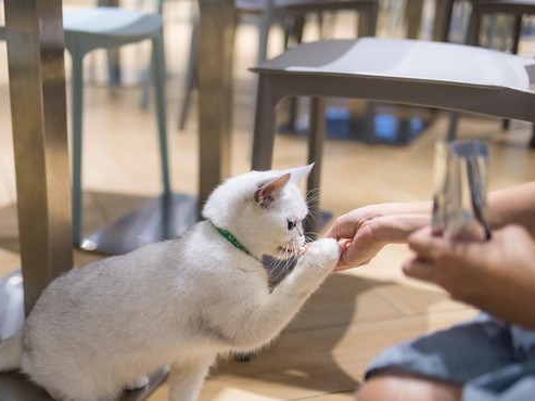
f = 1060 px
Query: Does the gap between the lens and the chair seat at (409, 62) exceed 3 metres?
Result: no
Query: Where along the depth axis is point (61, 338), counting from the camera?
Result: 1.51 metres
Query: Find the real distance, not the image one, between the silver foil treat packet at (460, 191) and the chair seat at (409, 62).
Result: 0.61 metres
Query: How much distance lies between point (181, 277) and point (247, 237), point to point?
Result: 0.11 metres
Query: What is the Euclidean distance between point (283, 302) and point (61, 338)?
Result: 0.33 metres
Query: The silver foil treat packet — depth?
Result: 1.05 metres
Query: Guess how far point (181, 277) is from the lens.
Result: 1.46 metres
